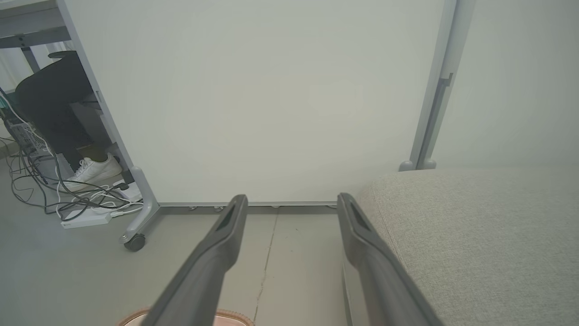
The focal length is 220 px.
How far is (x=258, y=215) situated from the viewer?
3.018 ft

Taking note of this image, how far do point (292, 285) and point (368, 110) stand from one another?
0.562 meters

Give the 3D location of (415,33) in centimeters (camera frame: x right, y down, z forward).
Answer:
(31.9, -37.6, 54.7)

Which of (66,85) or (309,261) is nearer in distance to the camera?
(309,261)

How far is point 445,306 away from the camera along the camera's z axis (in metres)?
0.231

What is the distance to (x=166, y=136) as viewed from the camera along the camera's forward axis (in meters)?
0.733

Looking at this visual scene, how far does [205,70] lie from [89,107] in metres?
1.016

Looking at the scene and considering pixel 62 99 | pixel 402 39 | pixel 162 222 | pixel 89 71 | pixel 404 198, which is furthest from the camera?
pixel 62 99

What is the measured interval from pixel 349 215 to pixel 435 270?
246mm

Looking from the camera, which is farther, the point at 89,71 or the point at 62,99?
the point at 62,99

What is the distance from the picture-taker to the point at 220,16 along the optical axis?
547 millimetres

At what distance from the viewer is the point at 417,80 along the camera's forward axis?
0.608 meters

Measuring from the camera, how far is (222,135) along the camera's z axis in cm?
71.9

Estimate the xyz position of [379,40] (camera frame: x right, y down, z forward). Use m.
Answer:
(0.231, -0.364, 0.560)

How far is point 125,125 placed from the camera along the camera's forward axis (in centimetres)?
71.5

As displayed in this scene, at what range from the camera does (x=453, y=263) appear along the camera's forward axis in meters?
0.263

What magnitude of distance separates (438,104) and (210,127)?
0.692m
